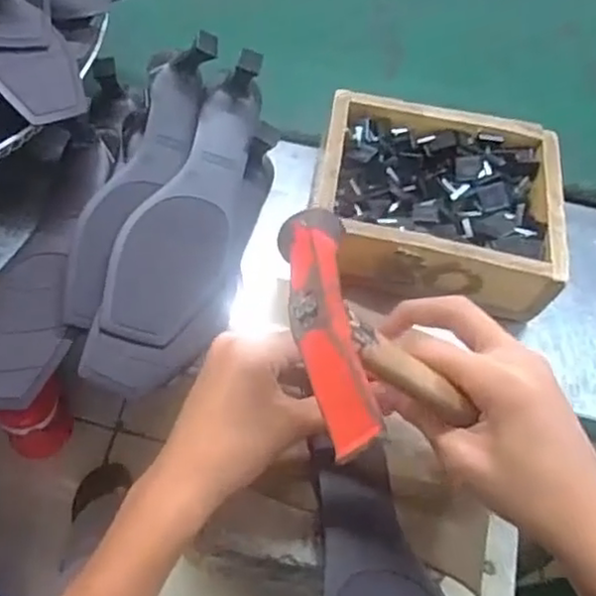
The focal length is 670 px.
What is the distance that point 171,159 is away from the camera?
1.652ft

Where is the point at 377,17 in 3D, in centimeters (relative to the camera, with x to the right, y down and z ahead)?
(8.4, -30.6, 73.9)

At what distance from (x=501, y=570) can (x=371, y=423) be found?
0.358 meters

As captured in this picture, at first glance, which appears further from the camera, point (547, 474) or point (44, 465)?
point (44, 465)

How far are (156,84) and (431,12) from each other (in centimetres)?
36.7

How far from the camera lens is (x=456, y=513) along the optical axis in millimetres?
438

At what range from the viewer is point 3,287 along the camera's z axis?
18.51 inches

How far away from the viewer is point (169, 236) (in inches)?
19.36

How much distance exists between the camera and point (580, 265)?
603 millimetres

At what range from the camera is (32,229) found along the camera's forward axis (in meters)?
0.506

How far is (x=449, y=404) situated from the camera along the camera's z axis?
0.356 meters

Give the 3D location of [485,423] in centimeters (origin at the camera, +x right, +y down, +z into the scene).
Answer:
(9.1, 6.2, 35.7)

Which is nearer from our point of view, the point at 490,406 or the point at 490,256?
the point at 490,406

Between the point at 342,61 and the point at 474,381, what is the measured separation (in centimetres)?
46.2

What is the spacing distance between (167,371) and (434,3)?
20.38 inches

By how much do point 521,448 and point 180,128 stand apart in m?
0.330

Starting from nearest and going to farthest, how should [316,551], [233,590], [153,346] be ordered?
1. [316,551]
2. [153,346]
3. [233,590]

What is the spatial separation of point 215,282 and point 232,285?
0.046 ft

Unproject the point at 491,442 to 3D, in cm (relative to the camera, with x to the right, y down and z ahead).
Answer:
(9.2, 7.0, 35.1)

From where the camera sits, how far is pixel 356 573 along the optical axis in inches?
15.63

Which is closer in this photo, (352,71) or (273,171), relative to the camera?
(273,171)

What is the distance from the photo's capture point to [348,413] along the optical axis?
0.282 m

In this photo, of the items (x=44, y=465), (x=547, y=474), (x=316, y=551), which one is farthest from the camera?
(x=44, y=465)
